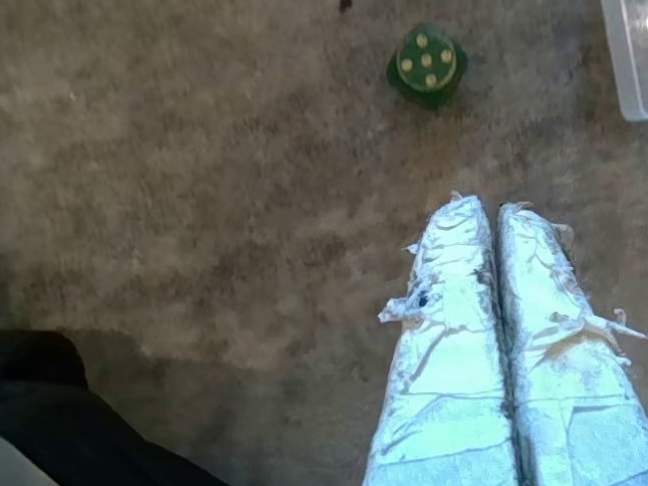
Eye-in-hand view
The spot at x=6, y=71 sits 60.5 centimeters from the camera.
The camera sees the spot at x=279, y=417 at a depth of 57.2 centimeters.
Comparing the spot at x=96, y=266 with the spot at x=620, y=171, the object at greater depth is the spot at x=96, y=266.
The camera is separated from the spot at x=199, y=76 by 57.5 centimeters.
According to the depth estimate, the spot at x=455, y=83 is 49.5 centimeters from the camera.
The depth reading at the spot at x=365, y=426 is 56.0 centimeters.
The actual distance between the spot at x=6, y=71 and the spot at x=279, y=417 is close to 37.7 centimeters.
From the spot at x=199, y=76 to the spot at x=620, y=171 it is 36.6 centimeters.
